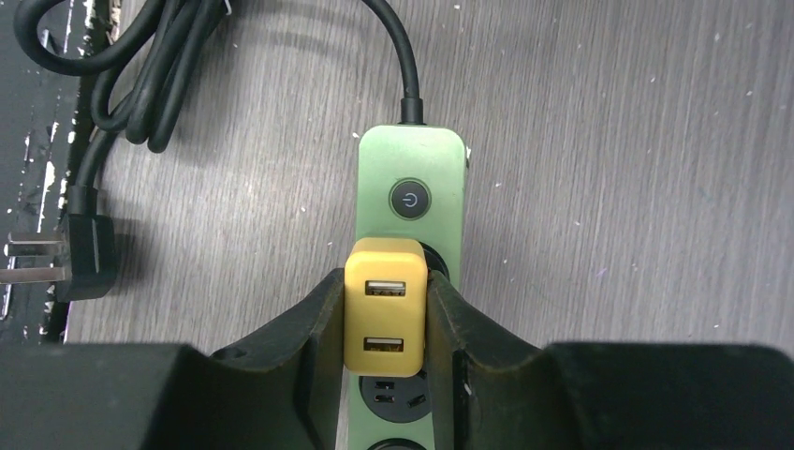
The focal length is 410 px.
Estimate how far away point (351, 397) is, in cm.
17.7
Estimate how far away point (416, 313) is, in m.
0.12
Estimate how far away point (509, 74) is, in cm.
23.5
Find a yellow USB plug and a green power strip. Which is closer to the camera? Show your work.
Yellow USB plug: pixel (384, 266), depth ≈ 12.2 cm
Green power strip: pixel (412, 157), depth ≈ 16.6 cm
Compare the depths: 12.2 < 16.6
Closer: yellow USB plug
